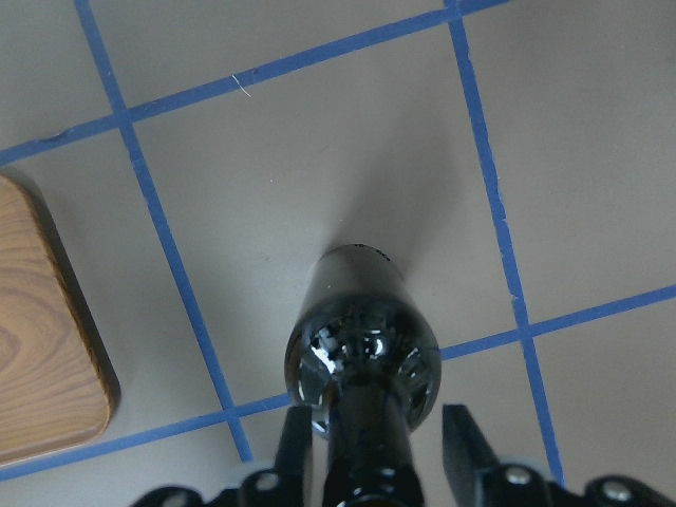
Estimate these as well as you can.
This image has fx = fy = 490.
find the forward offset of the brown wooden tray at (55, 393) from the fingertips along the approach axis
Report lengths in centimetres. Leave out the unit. 22.2
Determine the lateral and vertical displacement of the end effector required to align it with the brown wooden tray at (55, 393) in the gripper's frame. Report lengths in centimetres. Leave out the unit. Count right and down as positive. [-24.0, 7.9]
